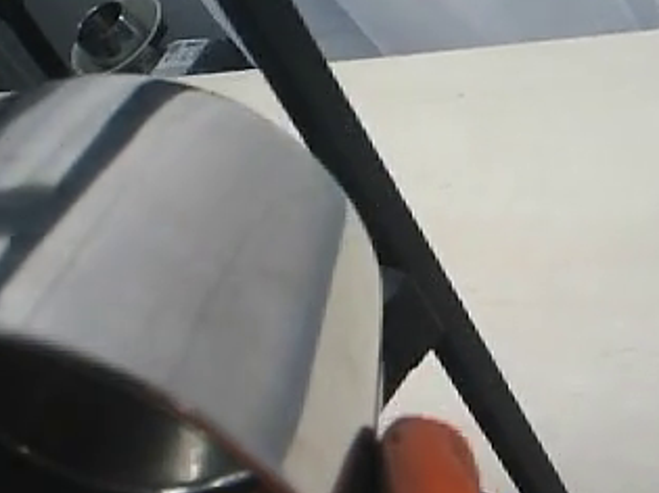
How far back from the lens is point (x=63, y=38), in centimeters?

roughly 119.4 cm

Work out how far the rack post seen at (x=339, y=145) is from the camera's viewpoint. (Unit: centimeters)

roughly 24.5 cm

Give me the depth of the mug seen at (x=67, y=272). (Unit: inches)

roughly 3.5 in

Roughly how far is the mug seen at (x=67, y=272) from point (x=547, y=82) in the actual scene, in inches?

roughly 21.1 in

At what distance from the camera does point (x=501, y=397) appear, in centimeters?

roughly 31.3 cm

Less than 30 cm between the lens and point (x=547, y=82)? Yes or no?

no

